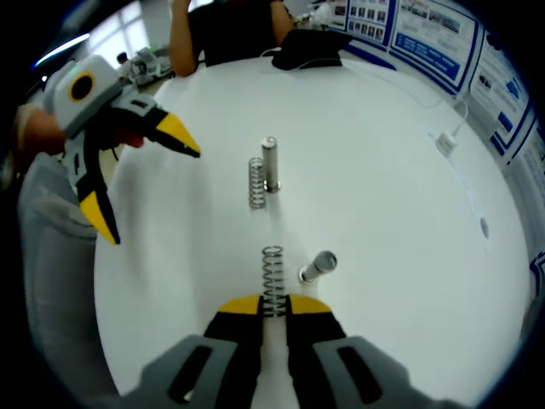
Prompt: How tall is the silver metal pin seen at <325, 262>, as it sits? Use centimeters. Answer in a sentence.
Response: In this pose, the height of the silver metal pin seen at <325, 262> is 5.8 cm.

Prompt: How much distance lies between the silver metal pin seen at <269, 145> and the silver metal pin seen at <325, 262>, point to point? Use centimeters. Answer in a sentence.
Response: The 3D distance between the silver metal pin seen at <269, 145> and the silver metal pin seen at <325, 262> comes to 8.7 cm.

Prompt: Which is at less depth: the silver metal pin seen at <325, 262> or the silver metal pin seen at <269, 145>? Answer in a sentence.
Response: Of the silver metal pin seen at <325, 262> and the silver metal pin seen at <269, 145>, the one in front from the camera's view is the silver metal pin seen at <325, 262>.

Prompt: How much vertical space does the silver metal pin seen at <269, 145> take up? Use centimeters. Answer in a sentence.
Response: The silver metal pin seen at <269, 145> rises 5.8 cm from the table.

